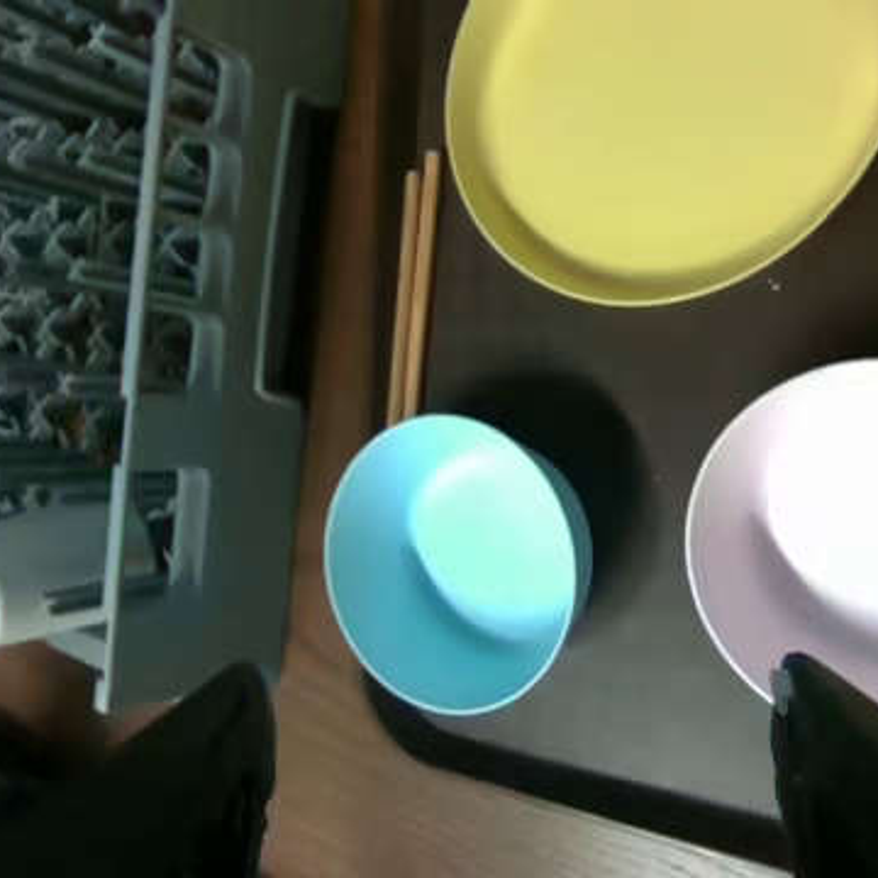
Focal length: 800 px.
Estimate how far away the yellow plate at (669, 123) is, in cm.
32.2
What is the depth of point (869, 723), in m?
0.07
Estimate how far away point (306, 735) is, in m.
0.41
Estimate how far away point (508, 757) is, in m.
0.35
